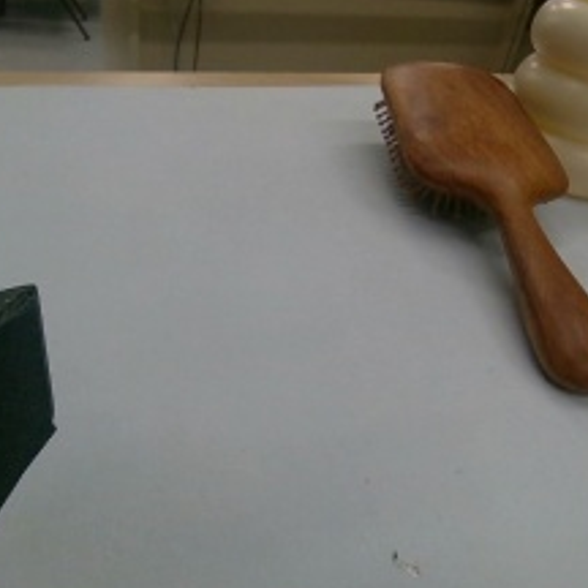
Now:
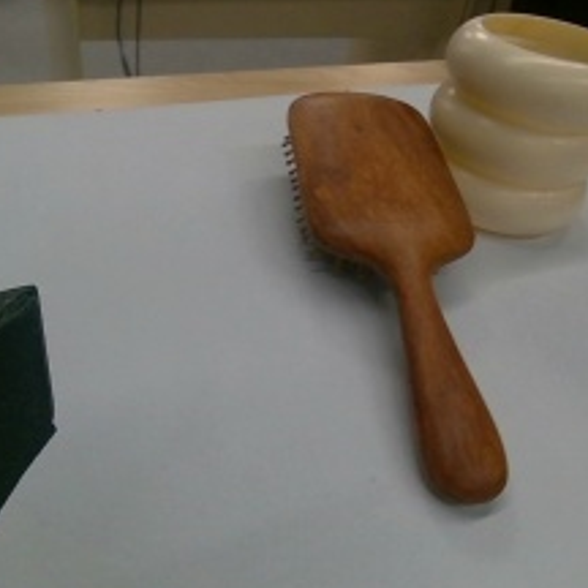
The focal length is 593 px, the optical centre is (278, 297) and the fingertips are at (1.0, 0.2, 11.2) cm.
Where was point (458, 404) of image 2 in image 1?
[574, 303]
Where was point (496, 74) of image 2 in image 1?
[586, 36]
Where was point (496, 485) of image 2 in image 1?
out of view
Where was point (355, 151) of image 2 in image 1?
[450, 104]
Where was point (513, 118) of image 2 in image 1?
out of view
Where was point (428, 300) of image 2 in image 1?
[532, 224]
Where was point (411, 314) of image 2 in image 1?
[517, 234]
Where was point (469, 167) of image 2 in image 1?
[556, 131]
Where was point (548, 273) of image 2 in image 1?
out of view
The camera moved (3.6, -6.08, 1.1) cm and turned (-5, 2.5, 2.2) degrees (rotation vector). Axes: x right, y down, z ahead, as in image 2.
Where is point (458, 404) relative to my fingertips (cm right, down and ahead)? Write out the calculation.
Match in image 1: (574, 303)
Lens distortion: small
Corrected for the turn = (574, 303) rotated by (5, -2.5, -2.2) degrees = (542, 241)
Disparity in y = 241 - 404 = -163 px
Pixels from centre = 241 - 297 = -56 px
Depth = (focal length · move down - pixels from centre · move ahead) / disparity = (593 · (-6.08) - (-56) · 1.1) / (-163) = (-3605.44 - (-61.6)) / (-163) = -3543.84 / (-163) = 21.7 cm
Right of the camera = (x - centre x) · depth / focal length = (458 - 278) · 21.7 / 593 = 6.6 cm
Down from the camera = (y - centre y) · depth / focal length = (404 - 297) · 21.7 / 593 = 3.9 cm
From the fingertips = (right, down, depth) - fingertips = (6.6, 3.9, 21.7) - (1.0, 0.2, 11.2) = (5.6, 3.7, 10.5) cm
Is that point where the fingertips would close? no
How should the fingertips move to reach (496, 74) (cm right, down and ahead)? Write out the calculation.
Match in image 1: (586, 36)
Lens distortion: small
Corrected for the turn = (586, 36) rotated by (5, -2.5, -2.2) degrees = (555, -34)
Disparity in y = -34 - 74 = -108 px
Pixels from centre = -34 - 297 = -331 px
Depth = (focal length · move down - pixels from centre · move ahead) / disparity = (593 · (-6.08) - (-331) · 1.1) / (-108) = (-3605.44 - (-364.1)) / (-108) = -3241.34 / (-108) = 30.0 cm
Right of the camera ≈ 11.2 cm
Down from the camera ≈ -11.4 cm
From the fingertips = (right, down, depth) - fingertips = (11.2, -11.4, 30.0) - (1.0, 0.2, 11.2) = (10.2, -11.6, 18.8) cm
Is that point where the fingertips would close? no
